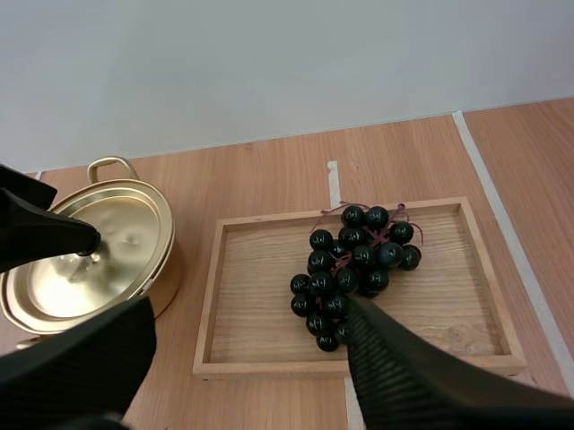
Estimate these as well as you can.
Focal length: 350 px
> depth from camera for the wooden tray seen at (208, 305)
Around 12.9 in.
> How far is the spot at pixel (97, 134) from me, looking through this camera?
Close to 18.8 in.
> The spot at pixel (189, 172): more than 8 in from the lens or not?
Yes.
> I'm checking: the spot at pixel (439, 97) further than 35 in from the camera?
No.
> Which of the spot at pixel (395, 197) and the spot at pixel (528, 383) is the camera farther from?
It would be the spot at pixel (395, 197).
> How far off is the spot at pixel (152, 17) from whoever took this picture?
Somewhere near 13.6 in.
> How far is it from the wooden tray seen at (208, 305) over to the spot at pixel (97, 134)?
My estimate is 12.3 in.
